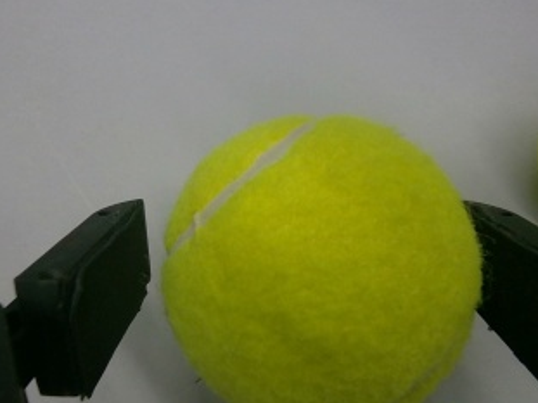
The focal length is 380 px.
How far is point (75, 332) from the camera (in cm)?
6.0
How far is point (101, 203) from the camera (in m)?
0.13
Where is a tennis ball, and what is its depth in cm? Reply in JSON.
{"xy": [320, 279], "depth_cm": 5.3}
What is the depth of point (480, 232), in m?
0.08
